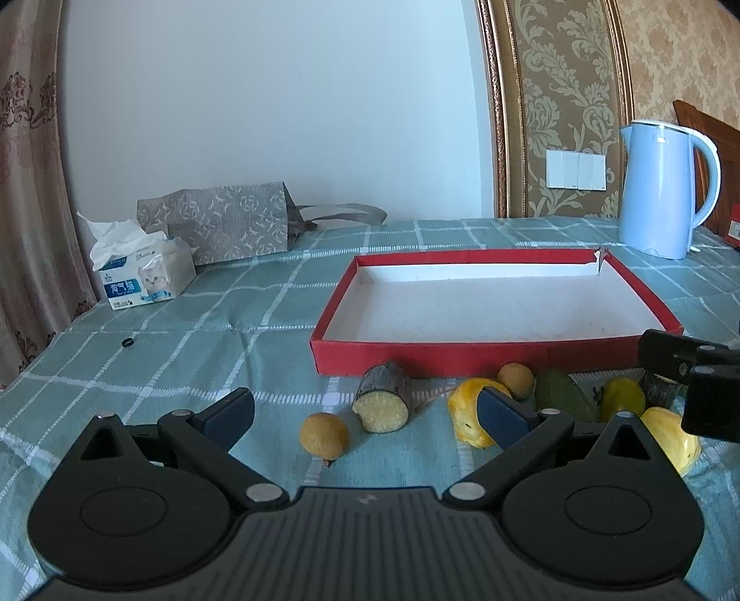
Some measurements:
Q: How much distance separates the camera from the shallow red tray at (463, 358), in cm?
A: roughly 23.6cm
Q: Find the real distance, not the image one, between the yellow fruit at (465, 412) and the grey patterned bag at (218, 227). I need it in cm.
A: roughly 50.5cm
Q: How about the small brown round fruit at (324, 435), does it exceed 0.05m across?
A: no
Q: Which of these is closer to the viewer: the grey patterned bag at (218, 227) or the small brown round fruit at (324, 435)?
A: the small brown round fruit
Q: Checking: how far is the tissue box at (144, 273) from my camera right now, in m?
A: roughly 0.422m
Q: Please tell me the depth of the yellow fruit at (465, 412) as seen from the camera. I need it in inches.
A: roughly 7.6in
